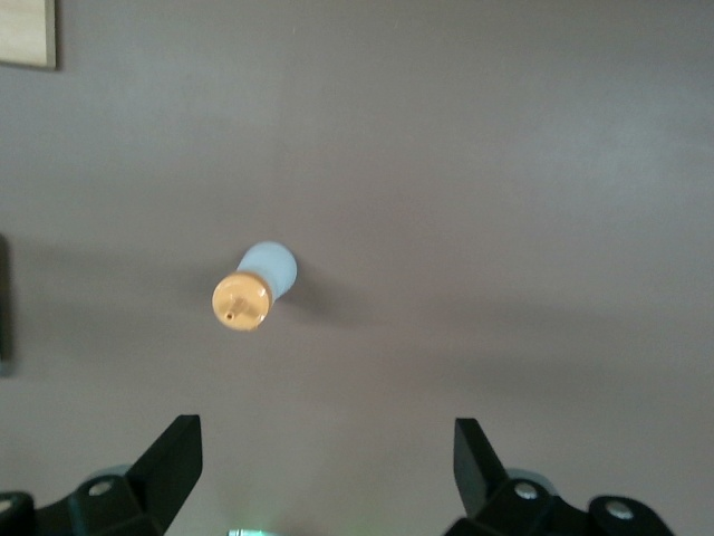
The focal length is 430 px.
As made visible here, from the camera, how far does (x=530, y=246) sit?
545 millimetres

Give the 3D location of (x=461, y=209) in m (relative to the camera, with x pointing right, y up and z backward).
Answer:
(0.126, 0.075, -0.537)

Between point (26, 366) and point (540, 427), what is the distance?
0.714 metres

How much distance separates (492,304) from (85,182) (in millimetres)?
539

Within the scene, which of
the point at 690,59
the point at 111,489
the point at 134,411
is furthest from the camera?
the point at 134,411

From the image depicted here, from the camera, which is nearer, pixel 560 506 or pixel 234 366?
pixel 560 506

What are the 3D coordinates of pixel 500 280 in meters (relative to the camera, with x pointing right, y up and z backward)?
(0.181, -0.014, -0.555)

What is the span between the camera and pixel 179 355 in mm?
581

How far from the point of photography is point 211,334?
1.884 feet

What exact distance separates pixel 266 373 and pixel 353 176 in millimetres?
286

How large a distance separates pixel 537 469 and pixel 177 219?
1.963 ft

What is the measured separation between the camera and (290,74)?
50.8cm

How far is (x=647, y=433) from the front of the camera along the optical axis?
1.955 feet

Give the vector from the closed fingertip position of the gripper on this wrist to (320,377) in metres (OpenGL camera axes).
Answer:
(-0.042, -0.086, -0.421)

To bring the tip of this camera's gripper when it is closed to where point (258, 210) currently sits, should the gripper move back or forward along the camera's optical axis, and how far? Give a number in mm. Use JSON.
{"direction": "forward", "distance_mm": 376}

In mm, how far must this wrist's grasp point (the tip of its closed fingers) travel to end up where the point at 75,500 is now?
85

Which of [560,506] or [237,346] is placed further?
[237,346]

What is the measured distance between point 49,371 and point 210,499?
0.289 m

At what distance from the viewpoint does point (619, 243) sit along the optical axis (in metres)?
0.543

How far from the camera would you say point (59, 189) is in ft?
1.766

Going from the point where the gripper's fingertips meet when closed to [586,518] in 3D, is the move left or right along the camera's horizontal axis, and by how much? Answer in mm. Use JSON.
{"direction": "right", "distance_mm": 64}

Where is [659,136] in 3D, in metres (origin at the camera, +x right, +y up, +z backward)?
(0.363, 0.161, -0.517)

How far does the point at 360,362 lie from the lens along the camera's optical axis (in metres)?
0.580

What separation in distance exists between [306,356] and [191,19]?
1.422 ft

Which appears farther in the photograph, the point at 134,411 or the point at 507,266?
the point at 134,411

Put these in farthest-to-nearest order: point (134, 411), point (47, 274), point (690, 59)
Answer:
point (134, 411), point (47, 274), point (690, 59)

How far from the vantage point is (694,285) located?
553 mm
